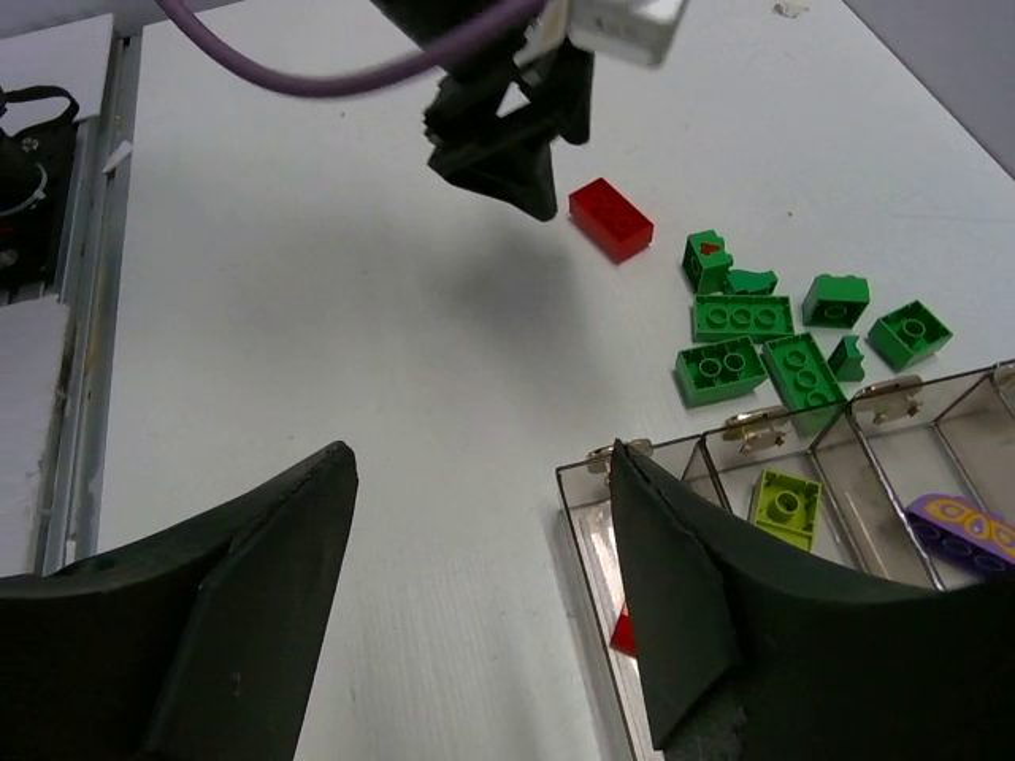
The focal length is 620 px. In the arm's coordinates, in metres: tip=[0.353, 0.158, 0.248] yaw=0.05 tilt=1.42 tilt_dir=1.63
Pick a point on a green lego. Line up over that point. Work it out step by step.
Green lego: at (836, 300)
Going straight down, the gripper lands at: (527, 629)
Offset right in the image ≈ 0.202 m
Offset up in the image ≈ 0.191 m
Image right, in the arm's axes = (cos(yaw), sin(yaw)) = (cos(0.05), sin(0.05)) = (0.999, 0.050)
Image up, in the arm's axes = (-sin(yaw), cos(yaw)) = (-0.050, 0.999)
Move = offset right × image right + offset up × image up = 0.202 × (0.999, 0.050) + 0.191 × (-0.050, 0.999) = (0.192, 0.201) m
New position = tip + move = (0.353, 0.158) + (0.192, 0.201) = (0.545, 0.359) m
Length of the move = √(0.192² + 0.201²) = 0.278 m
Lined up to begin with (within 0.02 m)? 0.278 ≥ 0.02, so no
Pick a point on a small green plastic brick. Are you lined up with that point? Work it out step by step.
Small green plastic brick: at (907, 333)
Going straight down, the gripper lands at: (527, 629)
Offset right in the image ≈ 0.244 m
Offset up in the image ≈ 0.169 m
Image right, in the arm's axes = (cos(yaw), sin(yaw)) = (cos(0.05), sin(0.05)) = (0.999, 0.050)
Image up, in the arm's axes = (-sin(yaw), cos(yaw)) = (-0.050, 0.999)
Move = offset right × image right + offset up × image up = 0.244 × (0.999, 0.050) + 0.169 × (-0.050, 0.999) = (0.235, 0.181) m
New position = tip + move = (0.353, 0.158) + (0.235, 0.181) = (0.588, 0.339) m
Length of the move = √(0.235² + 0.181²) = 0.297 m
Lined up (within 0.02 m)? 0.297 ≥ 0.02, so no
